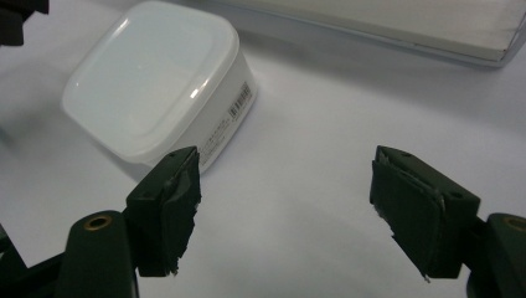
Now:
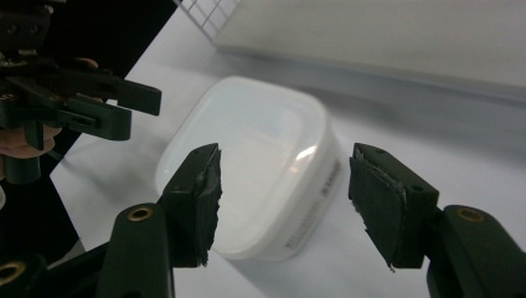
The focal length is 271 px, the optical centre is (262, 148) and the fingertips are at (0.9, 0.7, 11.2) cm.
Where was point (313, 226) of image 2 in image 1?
[223, 144]
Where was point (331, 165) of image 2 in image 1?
[239, 87]
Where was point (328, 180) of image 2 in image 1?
[236, 101]
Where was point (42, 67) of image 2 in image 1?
out of view
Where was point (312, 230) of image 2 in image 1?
[222, 148]
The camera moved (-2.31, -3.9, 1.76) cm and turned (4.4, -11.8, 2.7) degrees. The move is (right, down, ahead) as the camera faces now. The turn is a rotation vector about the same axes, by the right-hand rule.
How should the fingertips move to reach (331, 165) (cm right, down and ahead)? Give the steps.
Match in image 1: (239, 87)
Lens distortion: small
With the camera's turn undone = (239, 87) rotated by (-4.4, 11.8, -2.7) degrees = (293, 108)
Parallax in y = 108 − 165 = -57 px
Pixels from centre = 108 − 148 = -40 px
Depth = (focal length × move down − pixels from centre × move ahead) / parallax = (271 × (-3.9) − (-40) × 1.76) / (-57) = (-1056.9 − (-70.4)) / (-57) = -986.5 / (-57) = 17.3 cm
Right of the camera = (x − centre x) × depth / focal length = (331 − 262) × 17.3 / 271 = 4.4 cm
Down from the camera = (y − centre y) × depth / focal length = (165 − 148) × 17.3 / 271 = 1.1 cm
From the fingertips = (right, down, depth) − fingertips = (4.4, 1.1, 17.3) − (0.9, 0.7, 11.2) = (3.5, 0.4, 6.1) cm
Between the fingers? no
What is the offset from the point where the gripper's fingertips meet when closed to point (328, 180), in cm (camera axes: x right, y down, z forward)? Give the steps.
Match in image 1: (236, 101)
Lens distortion: small
With the camera's turn undone = (236, 101) rotated by (-4.4, 11.8, -2.7) degrees = (290, 122)
Parallax in y = 122 − 180 = -58 px
Pixels from centre = 122 − 148 = -26 px
Depth = (focal length × move down − pixels from centre × move ahead) / parallax = (271 × (-3.9) − (-26) × 1.76) / (-58) = (-1056.9 − (-45.76)) / (-58) = -1011.14 / (-58) = 17.4 cm
Right of the camera = (x − centre x) × depth / focal length = (328 − 262) × 17.4 / 271 = 4.2 cm
Down from the camera = (y − centre y) × depth / focal length = (180 − 148) × 17.4 / 271 = 2.1 cm
From the fingertips = (right, down, depth) − fingertips = (4.2, 2.1, 17.4) − (0.9, 0.7, 11.2) = (3.3, 1.4, 6.2) cm
Between the fingers? no
